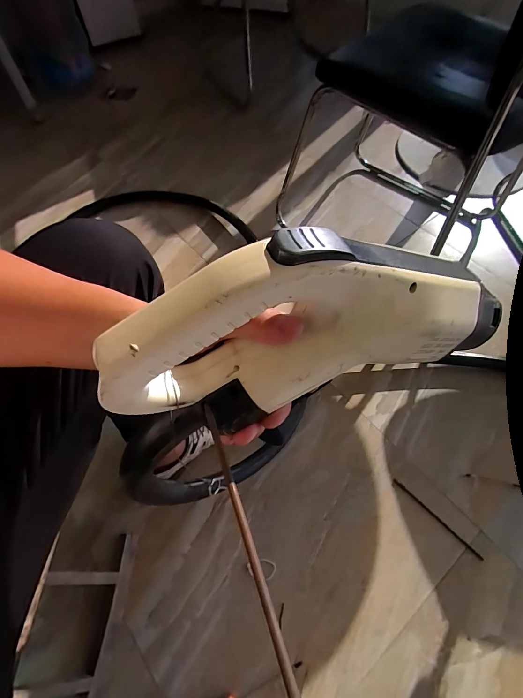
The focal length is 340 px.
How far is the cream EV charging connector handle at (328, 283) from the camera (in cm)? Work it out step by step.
Edges: (97, 400), (478, 280)
True size ≈ 23.2 cm
Size in pixels = sqrt((478 - 97)^2 + (400 - 280)^2) = 399 px
Depth = focal length * true size / size in pixels = 340 * 23.2 / 399 = 19.8 cm
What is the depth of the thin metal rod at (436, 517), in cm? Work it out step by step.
Edges: (393, 479), (483, 560)
True size ≈ 24.0 cm
Size in pixels = sqrt((483 - 393)^2 + (560 - 479)^2) = 121 px
Depth = focal length * true size / size in pixels = 340 * 24.0 / 121 = 67.4 cm
